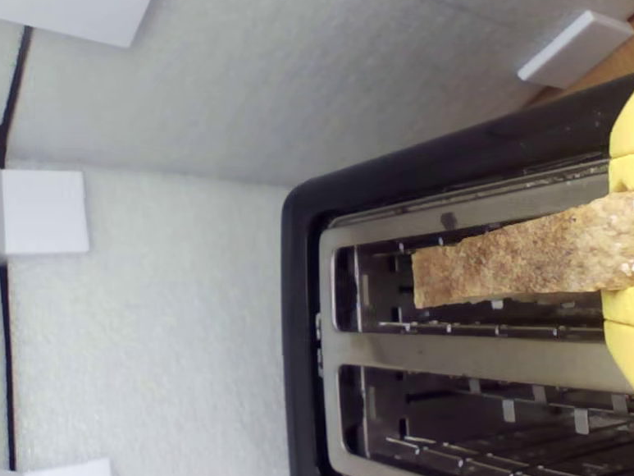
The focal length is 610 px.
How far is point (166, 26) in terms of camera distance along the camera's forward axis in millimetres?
373

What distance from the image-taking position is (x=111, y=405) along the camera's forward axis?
0.433 meters

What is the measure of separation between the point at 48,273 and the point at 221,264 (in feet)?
0.477

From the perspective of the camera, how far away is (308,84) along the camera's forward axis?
1.469 feet

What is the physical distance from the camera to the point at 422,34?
16.71 inches

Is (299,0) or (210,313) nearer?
(299,0)

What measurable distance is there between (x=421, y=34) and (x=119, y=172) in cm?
26.7

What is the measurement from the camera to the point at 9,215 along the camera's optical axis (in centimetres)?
45.9

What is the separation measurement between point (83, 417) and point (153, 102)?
23.1cm

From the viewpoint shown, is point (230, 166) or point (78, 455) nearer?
point (78, 455)

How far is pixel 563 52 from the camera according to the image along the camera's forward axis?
0.462 m

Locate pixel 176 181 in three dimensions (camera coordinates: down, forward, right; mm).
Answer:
(-50, 532, -125)

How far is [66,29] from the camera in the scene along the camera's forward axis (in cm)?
35.7

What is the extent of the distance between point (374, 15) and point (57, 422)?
34.7 centimetres

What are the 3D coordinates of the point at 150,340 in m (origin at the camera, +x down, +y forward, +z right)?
(0.082, 0.473, -0.132)

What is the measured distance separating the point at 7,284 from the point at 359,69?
30.4cm

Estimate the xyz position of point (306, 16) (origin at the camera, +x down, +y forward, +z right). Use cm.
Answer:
(-14.1, 38.8, -0.7)

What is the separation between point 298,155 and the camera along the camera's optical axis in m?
0.531

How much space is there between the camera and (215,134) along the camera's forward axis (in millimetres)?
482

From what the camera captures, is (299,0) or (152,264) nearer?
(299,0)

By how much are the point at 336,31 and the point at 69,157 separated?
0.233 m
